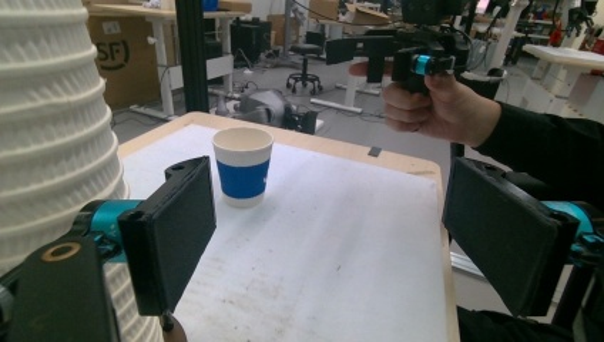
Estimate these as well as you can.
How far is the spot at pixel (234, 225) from where the picture was taken? Reply in plain English.
The estimated depth of the spot at pixel (234, 225) from the camera is 39.2 cm.
Could you estimate how far the spot at pixel (123, 69) is from the camera? Reply in plain English.
The depth of the spot at pixel (123, 69) is 232.3 cm.
Checking: how far is the spot at pixel (138, 96) from the spot at pixel (430, 89)? Reply in plain English.
The distance of the spot at pixel (138, 96) from the spot at pixel (430, 89) is about 266.0 cm.
